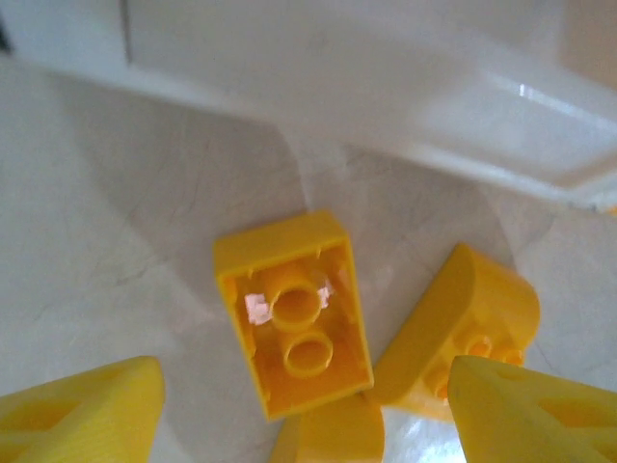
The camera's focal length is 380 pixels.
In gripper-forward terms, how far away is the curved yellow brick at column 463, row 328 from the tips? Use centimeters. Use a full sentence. The fingertips would draw level with the curved yellow brick at column 463, row 328 after a forward move of 2.0 cm.
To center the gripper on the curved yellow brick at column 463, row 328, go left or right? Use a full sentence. Relative to my fingers, the curved yellow brick at column 463, row 328 is on my right.
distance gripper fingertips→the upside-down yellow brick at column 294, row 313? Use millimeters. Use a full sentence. From the end effector fingertips to the upside-down yellow brick at column 294, row 313 it is 15 mm.
